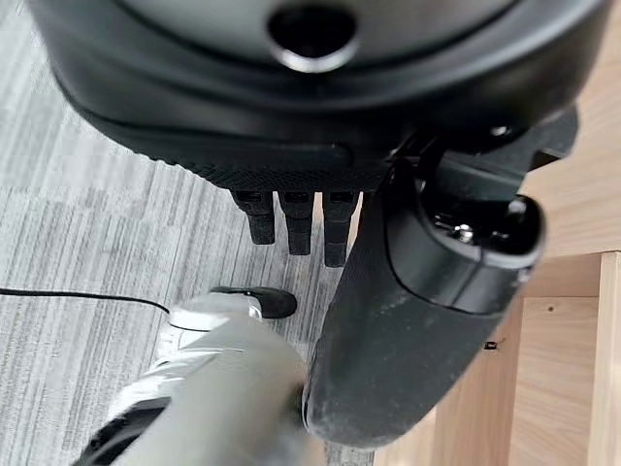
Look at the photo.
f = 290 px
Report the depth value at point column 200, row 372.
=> 17.0 cm
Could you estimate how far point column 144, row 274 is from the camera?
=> 58.5 cm
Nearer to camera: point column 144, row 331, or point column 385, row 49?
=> point column 385, row 49
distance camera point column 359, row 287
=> 6.5 cm
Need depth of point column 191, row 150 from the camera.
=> 6.3 cm
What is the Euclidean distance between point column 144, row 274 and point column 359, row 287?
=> 64.0 cm
